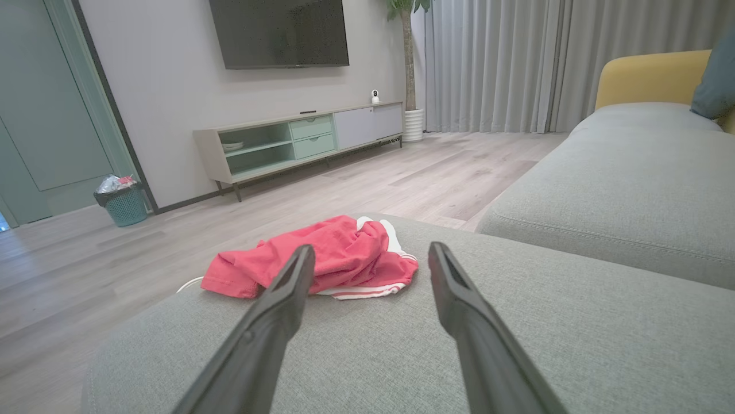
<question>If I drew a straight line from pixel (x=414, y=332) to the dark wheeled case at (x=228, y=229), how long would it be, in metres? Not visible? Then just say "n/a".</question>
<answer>n/a</answer>
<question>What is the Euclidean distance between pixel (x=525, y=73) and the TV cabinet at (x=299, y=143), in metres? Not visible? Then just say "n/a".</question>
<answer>2.63 m.</answer>
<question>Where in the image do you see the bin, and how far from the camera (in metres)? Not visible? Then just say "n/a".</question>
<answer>(x=121, y=203), 1.76 m</answer>
